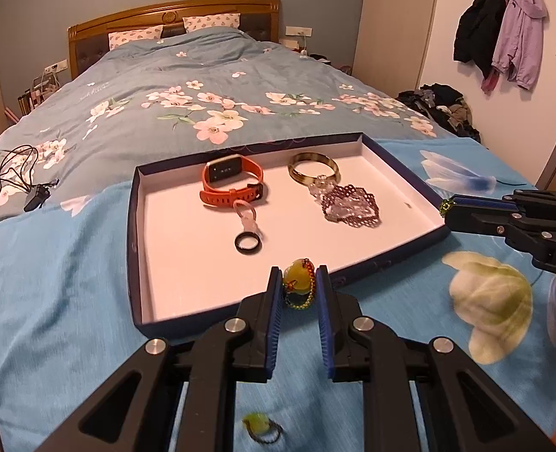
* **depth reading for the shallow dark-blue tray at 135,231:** 20.4 centimeters
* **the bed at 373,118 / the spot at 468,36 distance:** 122.4 centimeters
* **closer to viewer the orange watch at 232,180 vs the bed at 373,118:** the orange watch
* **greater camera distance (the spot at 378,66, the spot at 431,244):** the spot at 378,66
